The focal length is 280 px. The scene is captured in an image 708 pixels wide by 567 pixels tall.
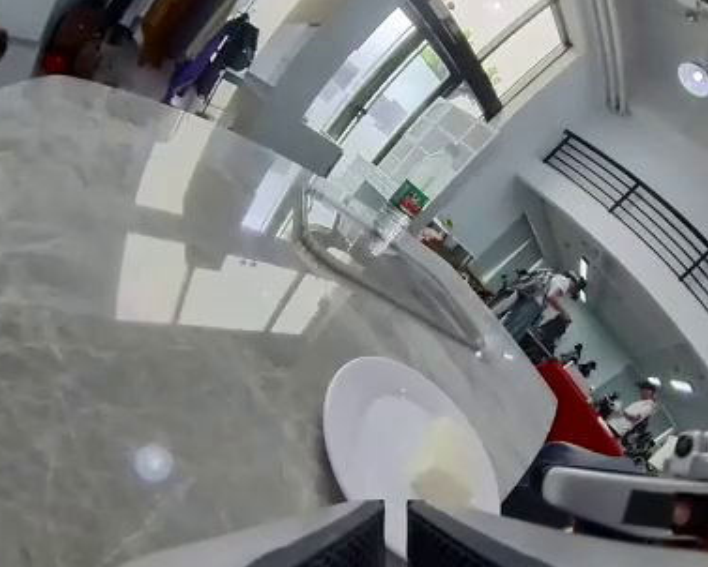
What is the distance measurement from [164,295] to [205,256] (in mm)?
54

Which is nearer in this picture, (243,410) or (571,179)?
(243,410)

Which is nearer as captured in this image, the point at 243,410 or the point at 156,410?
the point at 156,410

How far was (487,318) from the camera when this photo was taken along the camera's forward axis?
745mm

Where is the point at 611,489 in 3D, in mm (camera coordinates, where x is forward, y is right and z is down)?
(82, 132, 98)

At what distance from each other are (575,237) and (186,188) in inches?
222.86

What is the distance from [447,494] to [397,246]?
1.664 feet

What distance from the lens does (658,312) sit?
2633mm

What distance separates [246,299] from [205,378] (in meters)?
0.071

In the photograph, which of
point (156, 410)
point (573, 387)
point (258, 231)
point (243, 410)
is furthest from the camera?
point (573, 387)

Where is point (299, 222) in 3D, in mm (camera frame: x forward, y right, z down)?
(349, -65, -74)

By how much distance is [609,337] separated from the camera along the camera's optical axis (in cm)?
450.0

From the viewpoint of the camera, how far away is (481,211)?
4698 mm

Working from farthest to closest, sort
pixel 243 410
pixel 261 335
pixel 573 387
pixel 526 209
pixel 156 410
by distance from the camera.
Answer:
pixel 526 209 → pixel 573 387 → pixel 261 335 → pixel 243 410 → pixel 156 410

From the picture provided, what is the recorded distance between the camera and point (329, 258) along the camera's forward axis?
30.3 cm

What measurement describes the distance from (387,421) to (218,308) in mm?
126

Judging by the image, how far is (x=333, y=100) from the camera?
3119 mm

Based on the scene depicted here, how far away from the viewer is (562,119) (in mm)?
3831

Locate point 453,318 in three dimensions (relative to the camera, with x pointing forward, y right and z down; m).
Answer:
(0.475, 0.174, 0.057)

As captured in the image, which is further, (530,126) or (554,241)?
(554,241)

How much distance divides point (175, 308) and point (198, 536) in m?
0.111

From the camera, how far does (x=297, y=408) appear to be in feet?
0.456

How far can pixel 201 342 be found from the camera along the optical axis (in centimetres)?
13.7
